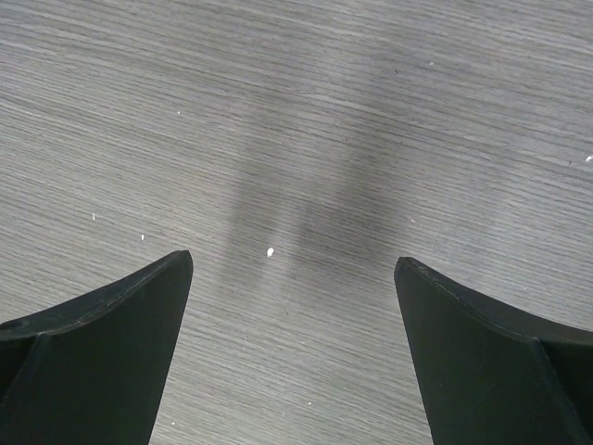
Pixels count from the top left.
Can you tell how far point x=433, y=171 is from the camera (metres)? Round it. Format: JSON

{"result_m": 0.19}

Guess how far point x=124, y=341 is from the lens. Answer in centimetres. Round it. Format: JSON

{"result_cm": 9}

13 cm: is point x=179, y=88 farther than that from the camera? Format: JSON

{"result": true}

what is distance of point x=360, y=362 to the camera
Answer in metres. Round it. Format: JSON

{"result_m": 0.21}

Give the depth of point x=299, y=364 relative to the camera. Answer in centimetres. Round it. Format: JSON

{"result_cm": 22}

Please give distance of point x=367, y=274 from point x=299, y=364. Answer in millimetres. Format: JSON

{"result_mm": 69}

